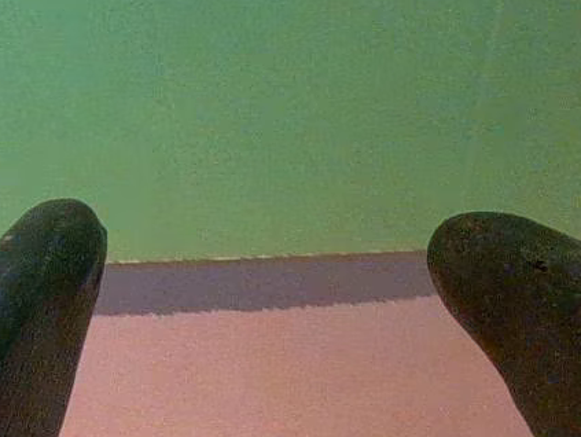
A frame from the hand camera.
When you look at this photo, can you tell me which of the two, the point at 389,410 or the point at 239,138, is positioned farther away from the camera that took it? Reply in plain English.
Of the point at 389,410 and the point at 239,138, the one with the larger depth is the point at 389,410.
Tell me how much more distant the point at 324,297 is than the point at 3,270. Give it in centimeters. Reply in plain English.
The front-to-back separation from the point at 3,270 back to the point at 324,297 is 21.2 centimeters.
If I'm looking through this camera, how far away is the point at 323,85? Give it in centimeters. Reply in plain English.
The point at 323,85 sits 20.8 centimeters from the camera.
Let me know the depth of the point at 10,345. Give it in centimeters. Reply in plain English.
In this image, the depth of the point at 10,345 is roughly 6.1 centimeters.
